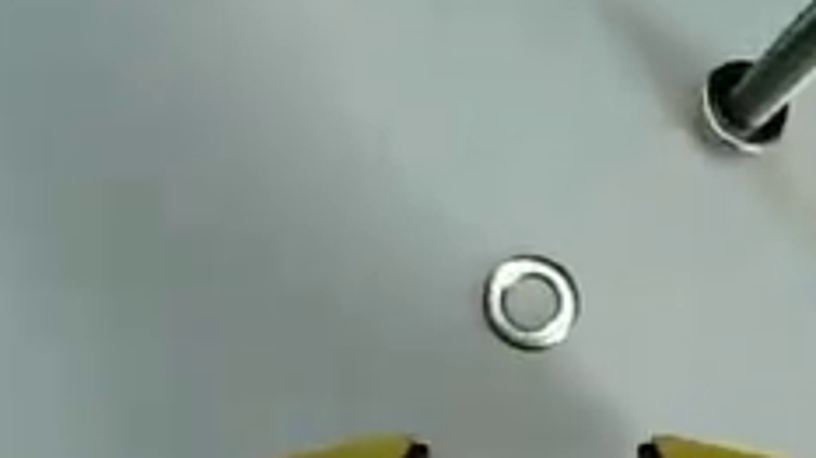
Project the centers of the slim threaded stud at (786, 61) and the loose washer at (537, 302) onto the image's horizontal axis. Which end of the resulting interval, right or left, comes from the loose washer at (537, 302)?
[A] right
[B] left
[B]
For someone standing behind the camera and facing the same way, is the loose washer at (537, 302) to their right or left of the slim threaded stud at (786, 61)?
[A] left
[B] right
[A]
